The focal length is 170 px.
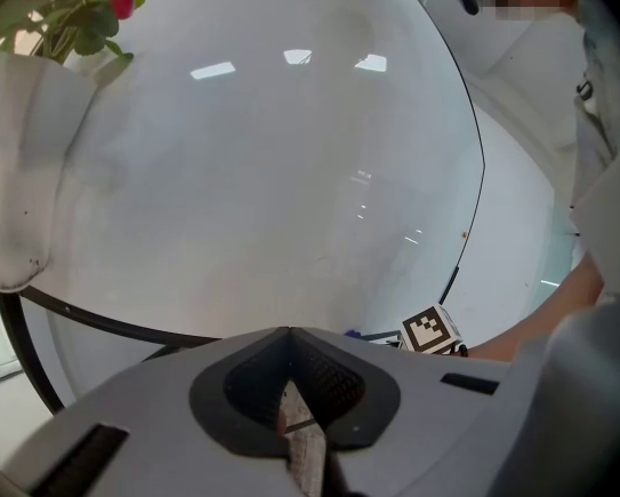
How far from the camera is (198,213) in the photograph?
12.9cm

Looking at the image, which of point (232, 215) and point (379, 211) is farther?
point (379, 211)

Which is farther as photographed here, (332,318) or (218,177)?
(332,318)

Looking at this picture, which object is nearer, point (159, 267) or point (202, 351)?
point (202, 351)

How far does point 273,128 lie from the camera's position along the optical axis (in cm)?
13.6

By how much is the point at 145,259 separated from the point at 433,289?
2.562 ft

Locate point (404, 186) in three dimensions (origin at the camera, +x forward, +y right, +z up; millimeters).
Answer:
(265, 162, 103)

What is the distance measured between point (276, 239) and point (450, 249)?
0.66 metres

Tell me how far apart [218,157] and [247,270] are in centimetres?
11.2

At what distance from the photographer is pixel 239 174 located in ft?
0.45

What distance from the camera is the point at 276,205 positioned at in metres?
0.17

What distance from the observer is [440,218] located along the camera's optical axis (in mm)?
396

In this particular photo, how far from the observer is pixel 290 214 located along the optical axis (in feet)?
0.58

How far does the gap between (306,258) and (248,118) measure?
0.524 ft

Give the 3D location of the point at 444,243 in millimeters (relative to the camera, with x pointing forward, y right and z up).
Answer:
(482, 431, 11)

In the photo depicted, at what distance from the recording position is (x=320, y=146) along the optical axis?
16.6cm

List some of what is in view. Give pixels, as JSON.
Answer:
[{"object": "white flower pot", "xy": [16, 166]}]

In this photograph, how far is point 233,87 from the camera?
0.10 metres
